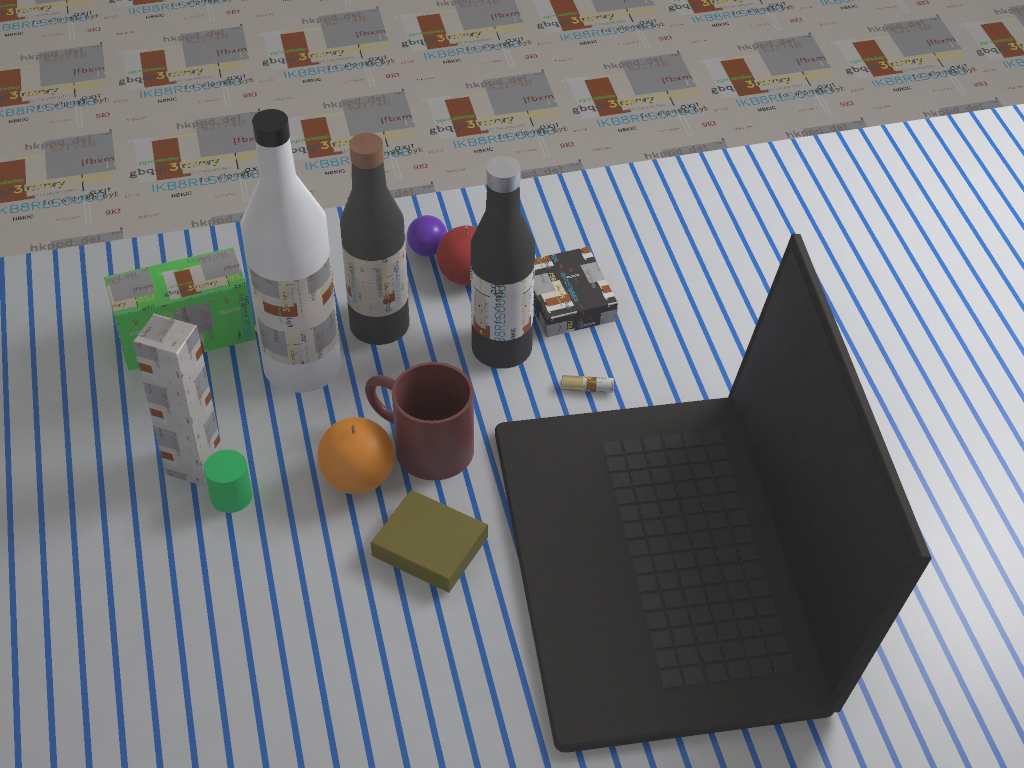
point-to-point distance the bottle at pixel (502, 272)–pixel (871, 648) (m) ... 0.48
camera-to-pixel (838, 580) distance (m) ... 1.25
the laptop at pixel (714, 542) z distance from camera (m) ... 1.37
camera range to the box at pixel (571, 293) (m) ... 1.56
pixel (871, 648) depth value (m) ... 1.20
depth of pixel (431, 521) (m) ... 1.37
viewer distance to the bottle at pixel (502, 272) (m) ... 1.43
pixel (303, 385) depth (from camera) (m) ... 1.49
